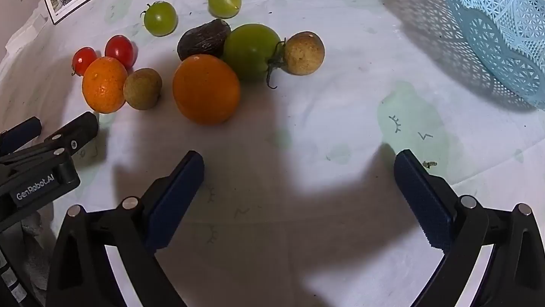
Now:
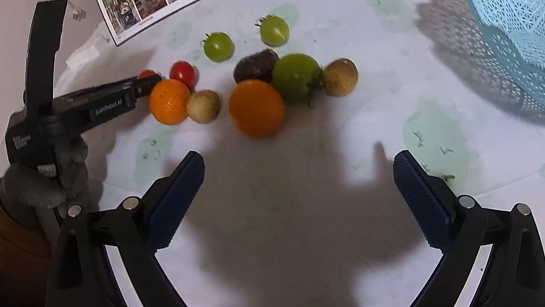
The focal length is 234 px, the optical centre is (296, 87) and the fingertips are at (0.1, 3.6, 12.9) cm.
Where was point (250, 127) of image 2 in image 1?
[200, 113]
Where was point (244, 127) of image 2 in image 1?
[192, 113]
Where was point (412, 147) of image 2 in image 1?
[390, 133]
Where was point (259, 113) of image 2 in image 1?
[212, 95]
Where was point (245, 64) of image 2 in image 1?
[191, 36]
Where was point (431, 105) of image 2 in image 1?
[404, 87]
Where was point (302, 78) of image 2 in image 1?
[260, 53]
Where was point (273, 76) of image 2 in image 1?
[225, 50]
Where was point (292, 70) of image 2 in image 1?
[249, 43]
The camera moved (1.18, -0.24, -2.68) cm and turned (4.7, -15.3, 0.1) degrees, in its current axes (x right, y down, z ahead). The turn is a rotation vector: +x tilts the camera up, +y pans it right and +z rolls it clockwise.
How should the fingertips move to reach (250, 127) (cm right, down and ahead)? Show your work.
Same point in image 1: (200, 113)
Lens distortion: too large to triangulate
Depth ≈ 14.7 cm
Right of the camera = (x - centre x) · depth / focal length = (250 - 296) · 14.7 / 234 = -2.9 cm
Down from the camera = (y - centre y) · depth / focal length = (127 - 87) · 14.7 / 234 = 2.5 cm
From the fingertips = (right, down, depth) - fingertips = (-2.9, 2.5, 14.7) - (0.1, 3.6, 12.9) = (-3.0, -1.1, 1.8) cm
If I closed now, would that point be between the fingertips? no
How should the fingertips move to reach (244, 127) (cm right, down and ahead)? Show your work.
Same point in image 1: (192, 113)
Lens distortion: too large to triangulate
Depth ≈ 14.9 cm
Right of the camera = (x - centre x) · depth / focal length = (244 - 296) · 14.9 / 234 = -3.3 cm
Down from the camera = (y - centre y) · depth / focal length = (127 - 87) · 14.9 / 234 = 2.5 cm
From the fingertips = (right, down, depth) - fingertips = (-3.3, 2.5, 14.9) - (0.1, 3.6, 12.9) = (-3.4, -1.1, 2.0) cm
If I closed now, would that point be between the fingertips? no
